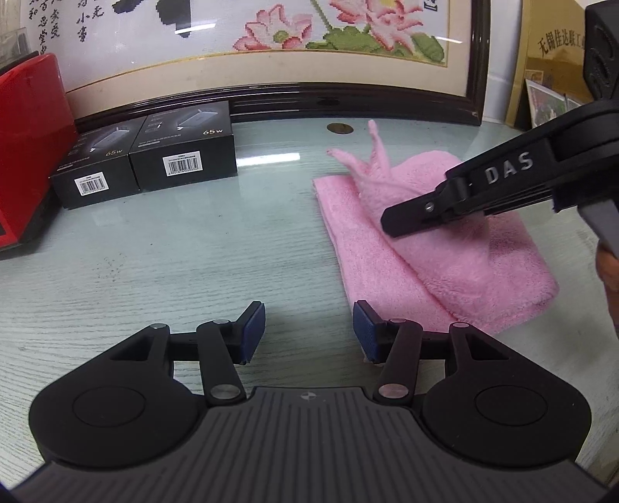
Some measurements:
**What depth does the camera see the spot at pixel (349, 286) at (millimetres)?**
185 mm

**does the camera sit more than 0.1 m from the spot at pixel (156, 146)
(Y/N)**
Y

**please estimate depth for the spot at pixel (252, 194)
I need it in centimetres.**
26.3 cm

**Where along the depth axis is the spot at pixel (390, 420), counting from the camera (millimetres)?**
51 mm

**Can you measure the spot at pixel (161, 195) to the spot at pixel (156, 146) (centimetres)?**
4.9 cm

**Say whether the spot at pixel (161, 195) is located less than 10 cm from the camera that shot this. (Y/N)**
N

